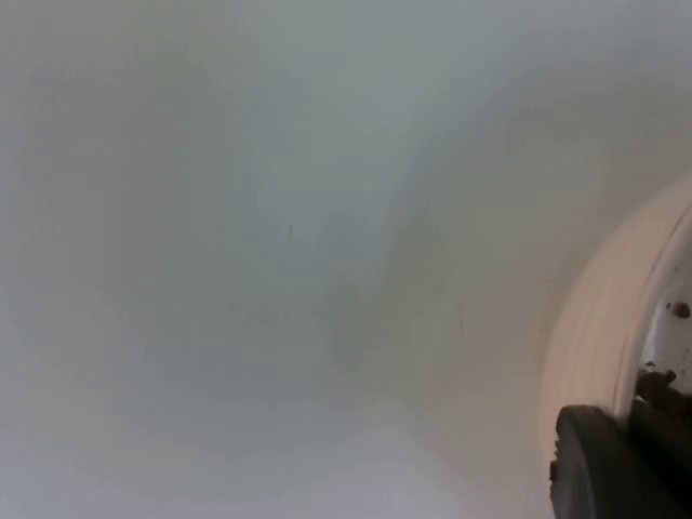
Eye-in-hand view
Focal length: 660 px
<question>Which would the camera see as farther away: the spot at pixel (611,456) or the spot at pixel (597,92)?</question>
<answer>the spot at pixel (597,92)</answer>
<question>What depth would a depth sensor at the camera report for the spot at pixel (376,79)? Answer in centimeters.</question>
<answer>18.8 cm</answer>
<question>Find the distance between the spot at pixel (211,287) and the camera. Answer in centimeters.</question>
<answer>17.9 cm</answer>
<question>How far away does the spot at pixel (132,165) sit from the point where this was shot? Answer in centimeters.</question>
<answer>17.7 cm</answer>
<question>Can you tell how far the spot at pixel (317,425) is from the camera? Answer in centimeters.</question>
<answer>18.3 cm</answer>
